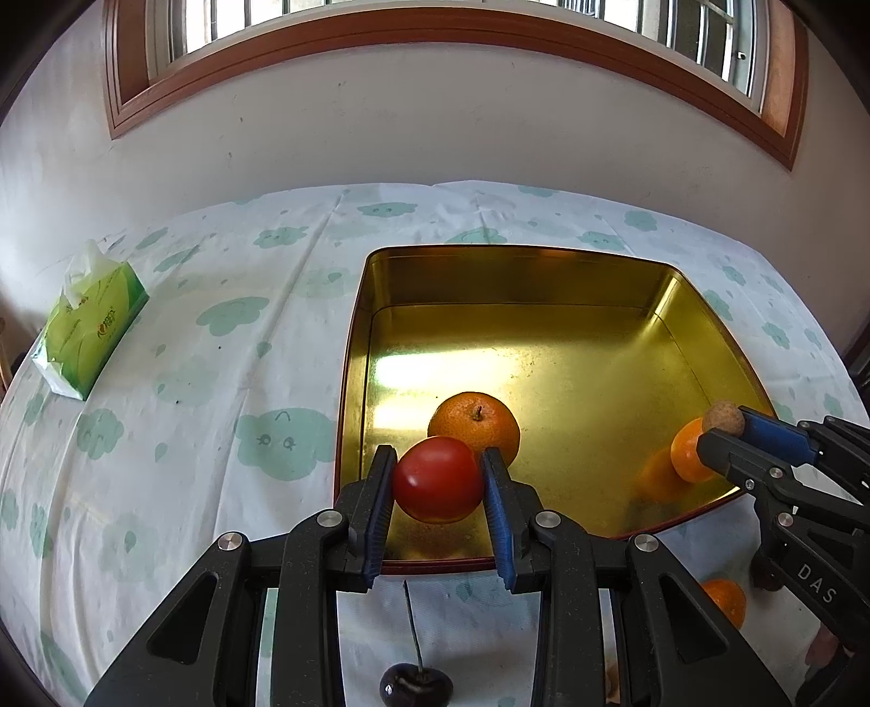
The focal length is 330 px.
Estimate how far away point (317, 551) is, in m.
0.063
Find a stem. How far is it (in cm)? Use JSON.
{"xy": [413, 627], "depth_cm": 11.0}
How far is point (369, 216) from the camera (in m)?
0.338
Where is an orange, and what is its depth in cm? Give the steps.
Location: (474, 423)
Edge pixels: (440, 405), (518, 448)
Span in pixels = √((518 − 440)² + (448 − 405)²) = 89 px
Actual span ≈ 4.0 cm
Depth = focal length × actual span / span in pixels = 330 × 4.0 / 89 = 14.8 cm
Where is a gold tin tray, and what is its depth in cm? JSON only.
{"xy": [544, 261], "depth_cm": 21.2}
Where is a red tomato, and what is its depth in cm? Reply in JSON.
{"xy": [438, 480], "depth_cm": 10.0}
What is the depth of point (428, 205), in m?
0.355
